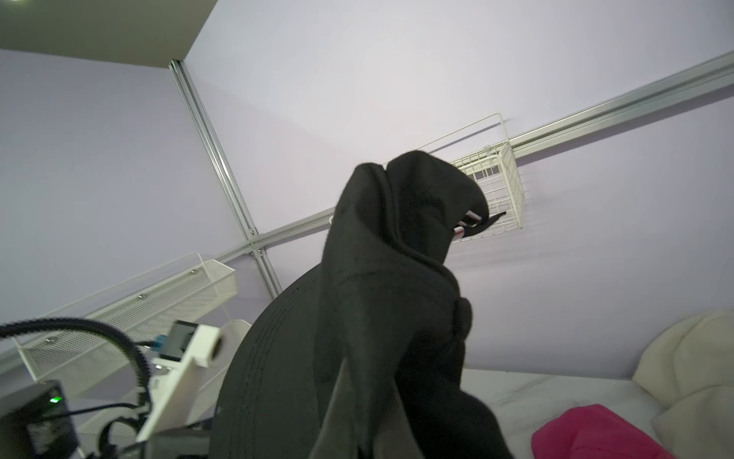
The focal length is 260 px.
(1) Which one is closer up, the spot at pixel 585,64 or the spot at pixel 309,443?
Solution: spot at pixel 309,443
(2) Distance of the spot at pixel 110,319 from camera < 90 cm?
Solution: Yes
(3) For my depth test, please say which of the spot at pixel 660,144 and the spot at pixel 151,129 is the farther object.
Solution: spot at pixel 151,129
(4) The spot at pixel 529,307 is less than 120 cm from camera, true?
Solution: Yes
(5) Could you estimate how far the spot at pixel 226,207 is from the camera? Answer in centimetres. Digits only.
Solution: 79.9
